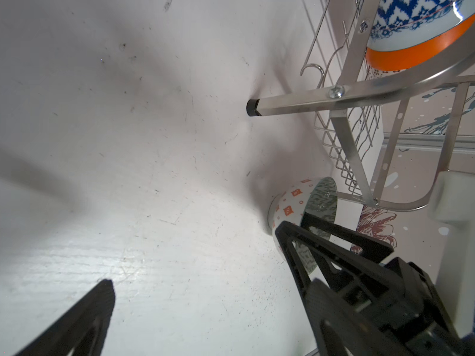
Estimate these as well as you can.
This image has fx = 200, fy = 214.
Q: How much does the wrist need to advance for the fingertips to be even with the rack seen at (354,99)?
A. 0.052 metres
B. 0.081 metres
A: B
Q: what's the side-to-side gap from the fingers to the rack seen at (354,99)
A. left: 0.100 metres
B. right: 0.100 metres
A: B
